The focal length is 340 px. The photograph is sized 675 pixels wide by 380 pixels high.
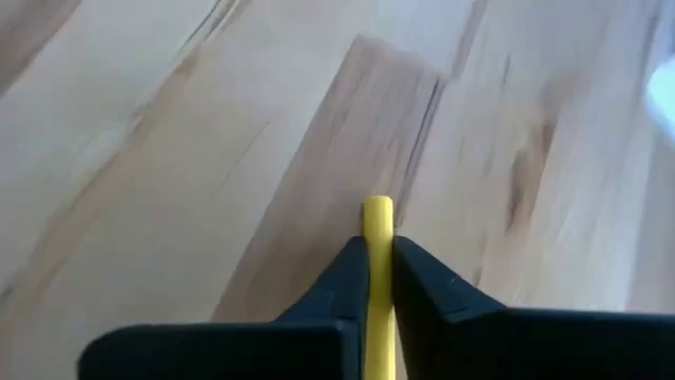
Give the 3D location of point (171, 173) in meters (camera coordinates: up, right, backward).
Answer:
(0.006, -0.055, -0.109)

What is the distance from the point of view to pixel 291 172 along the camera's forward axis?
11.7 cm

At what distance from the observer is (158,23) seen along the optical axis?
0.395 feet

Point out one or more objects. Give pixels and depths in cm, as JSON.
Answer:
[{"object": "yellow pencil", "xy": [378, 226], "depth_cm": 10.2}]

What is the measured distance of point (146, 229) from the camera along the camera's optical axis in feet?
0.342

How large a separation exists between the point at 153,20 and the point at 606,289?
0.193 meters

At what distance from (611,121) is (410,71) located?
0.092 m

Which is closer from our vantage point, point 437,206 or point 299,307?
point 299,307

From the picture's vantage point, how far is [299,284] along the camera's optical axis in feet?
0.349

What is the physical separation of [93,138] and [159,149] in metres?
0.021

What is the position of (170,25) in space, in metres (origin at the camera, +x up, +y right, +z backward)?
(0.059, -0.062, -0.121)

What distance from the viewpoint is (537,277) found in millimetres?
124

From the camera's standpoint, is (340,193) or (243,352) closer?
(243,352)

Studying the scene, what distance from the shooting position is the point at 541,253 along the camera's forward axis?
123 mm

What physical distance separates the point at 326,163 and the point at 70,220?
0.081 metres

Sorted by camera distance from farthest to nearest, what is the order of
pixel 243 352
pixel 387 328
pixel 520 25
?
pixel 520 25 > pixel 387 328 > pixel 243 352

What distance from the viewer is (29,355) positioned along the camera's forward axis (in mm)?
92

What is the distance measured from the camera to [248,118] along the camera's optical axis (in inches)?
4.71
